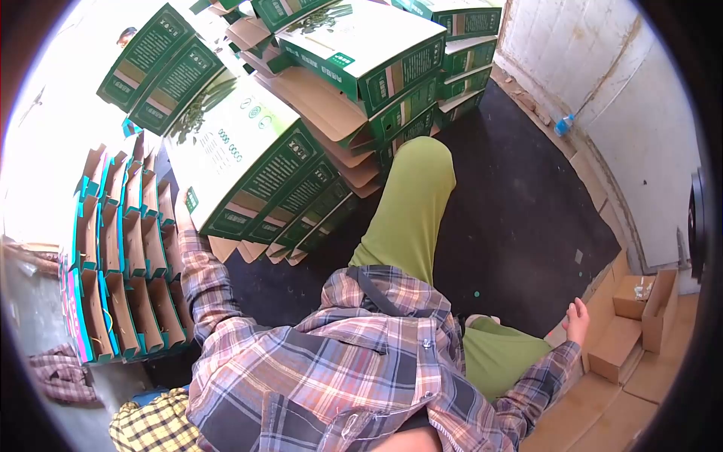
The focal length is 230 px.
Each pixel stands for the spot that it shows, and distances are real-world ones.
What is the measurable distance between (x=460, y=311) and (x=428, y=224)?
0.49 m

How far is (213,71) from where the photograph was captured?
1.360 ft

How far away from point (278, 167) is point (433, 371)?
39.1 centimetres

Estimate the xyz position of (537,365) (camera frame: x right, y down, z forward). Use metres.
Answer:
(0.359, 0.277, 0.279)

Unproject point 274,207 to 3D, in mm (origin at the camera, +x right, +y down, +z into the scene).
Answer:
(-177, -37, 488)

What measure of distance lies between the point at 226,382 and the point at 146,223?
1258mm

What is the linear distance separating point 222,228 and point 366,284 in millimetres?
291

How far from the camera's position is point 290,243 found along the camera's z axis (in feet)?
2.24

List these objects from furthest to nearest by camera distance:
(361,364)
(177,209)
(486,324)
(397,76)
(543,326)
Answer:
(543,326) → (486,324) → (397,76) → (177,209) → (361,364)

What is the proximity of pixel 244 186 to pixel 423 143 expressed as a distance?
33.7cm

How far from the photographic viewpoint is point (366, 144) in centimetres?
55.7

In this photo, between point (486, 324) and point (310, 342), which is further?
point (486, 324)

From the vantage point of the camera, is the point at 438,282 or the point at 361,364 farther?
the point at 438,282

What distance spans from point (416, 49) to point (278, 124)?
1.044ft

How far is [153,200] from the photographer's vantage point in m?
0.95

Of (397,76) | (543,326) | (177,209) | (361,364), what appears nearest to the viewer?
(361,364)

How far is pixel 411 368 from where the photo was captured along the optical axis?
0.21 meters

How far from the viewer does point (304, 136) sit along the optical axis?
383 mm

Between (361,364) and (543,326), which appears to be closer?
(361,364)

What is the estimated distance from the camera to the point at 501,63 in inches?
34.66

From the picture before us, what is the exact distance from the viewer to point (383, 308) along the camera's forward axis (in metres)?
0.37

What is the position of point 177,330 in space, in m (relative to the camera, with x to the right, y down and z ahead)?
(-0.844, 0.500, 0.765)

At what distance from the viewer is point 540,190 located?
742 millimetres
